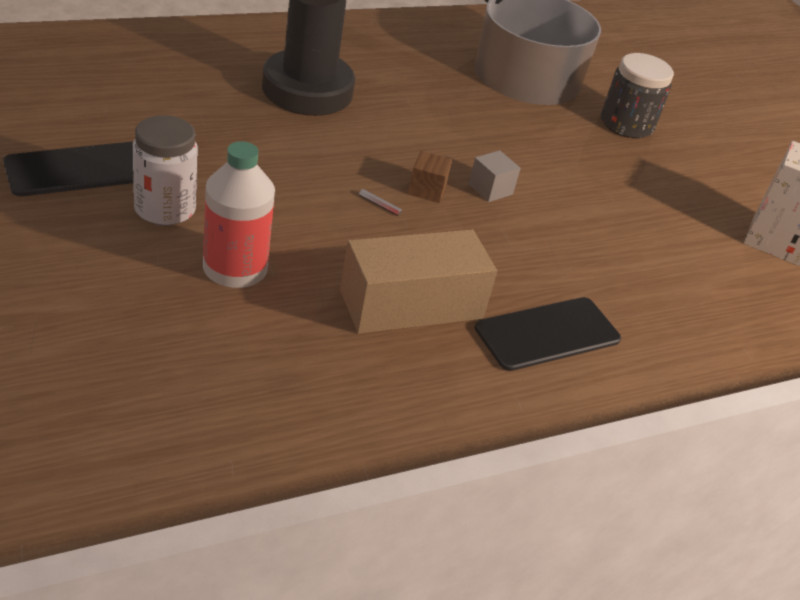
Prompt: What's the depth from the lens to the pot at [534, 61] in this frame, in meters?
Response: 1.40

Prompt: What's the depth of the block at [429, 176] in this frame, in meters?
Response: 1.20

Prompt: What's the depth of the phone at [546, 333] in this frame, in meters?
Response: 1.07

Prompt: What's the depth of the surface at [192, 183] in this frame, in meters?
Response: 1.09

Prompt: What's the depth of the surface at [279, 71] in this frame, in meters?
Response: 1.33

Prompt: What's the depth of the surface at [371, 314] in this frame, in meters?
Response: 1.02

